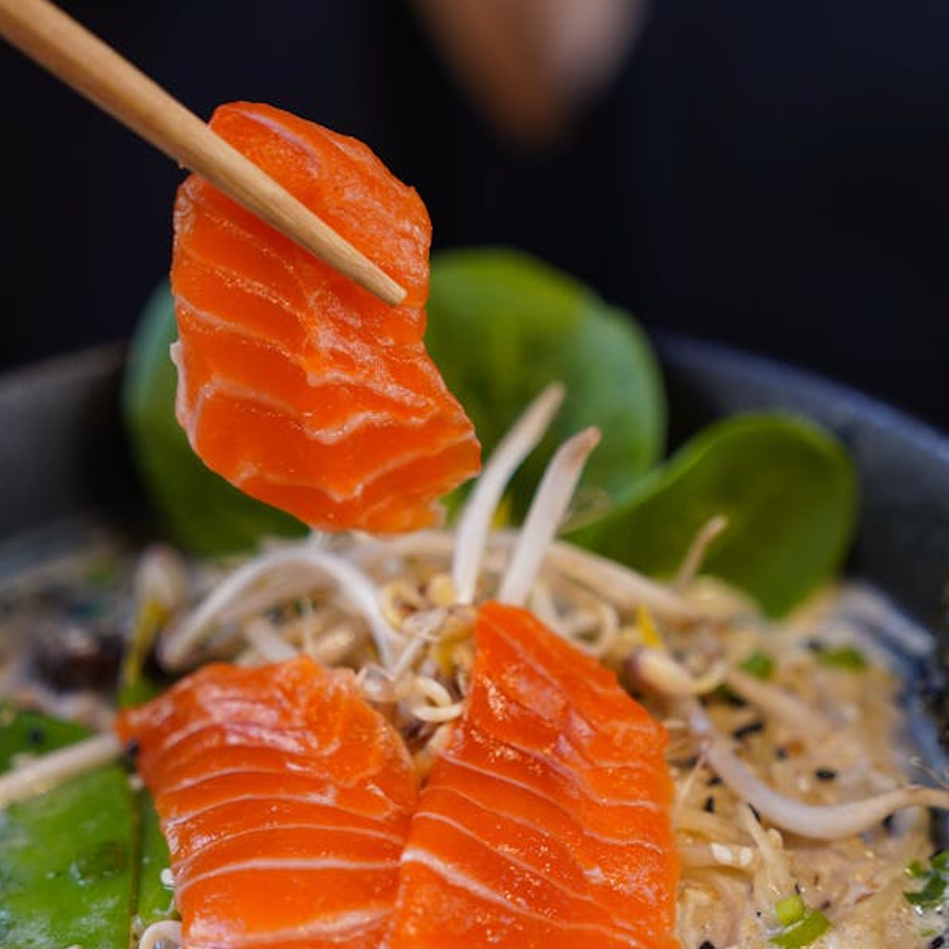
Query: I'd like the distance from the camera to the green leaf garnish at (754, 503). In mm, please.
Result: About 423 millimeters from the camera.
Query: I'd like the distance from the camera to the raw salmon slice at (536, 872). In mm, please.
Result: About 336 millimeters from the camera.
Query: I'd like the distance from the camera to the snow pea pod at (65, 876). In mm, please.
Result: About 360 millimeters from the camera.
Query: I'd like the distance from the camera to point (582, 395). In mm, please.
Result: About 444 millimeters from the camera.
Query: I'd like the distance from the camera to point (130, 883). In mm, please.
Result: About 356 millimeters from the camera.
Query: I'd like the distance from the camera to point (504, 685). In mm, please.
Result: About 354 millimeters from the camera.
